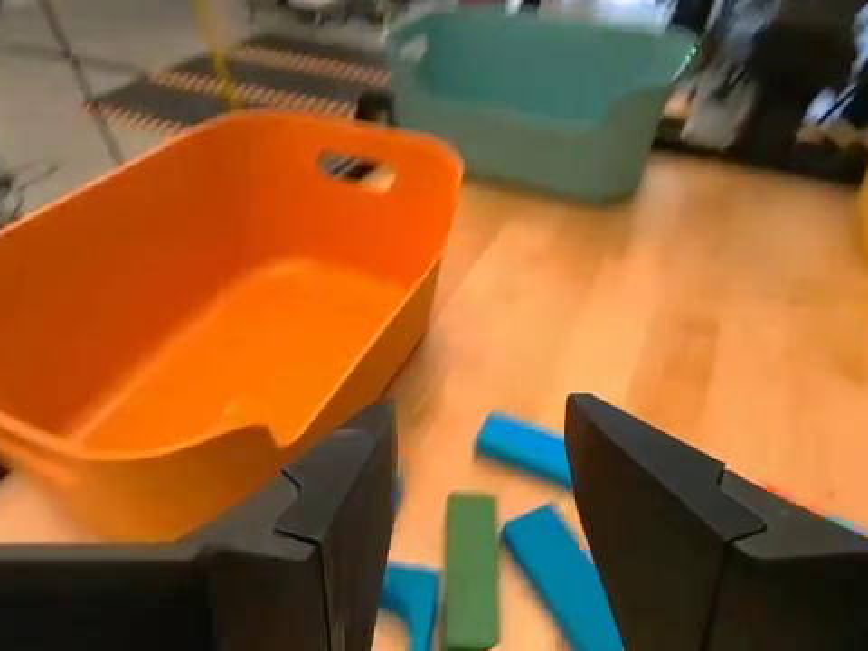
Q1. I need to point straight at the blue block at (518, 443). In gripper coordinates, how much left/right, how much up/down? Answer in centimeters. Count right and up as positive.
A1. (4.1, -11.4)

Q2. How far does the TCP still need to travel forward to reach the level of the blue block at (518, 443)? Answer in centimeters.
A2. 18.8

